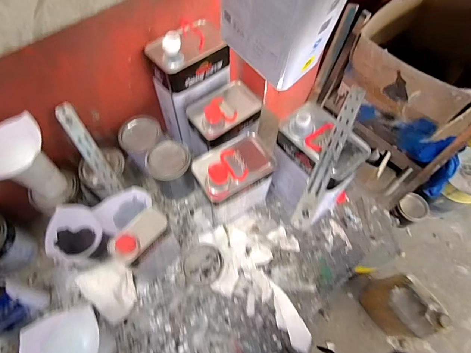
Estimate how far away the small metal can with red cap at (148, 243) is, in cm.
63.5
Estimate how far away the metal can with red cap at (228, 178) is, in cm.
69.8
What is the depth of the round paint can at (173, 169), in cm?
76.2
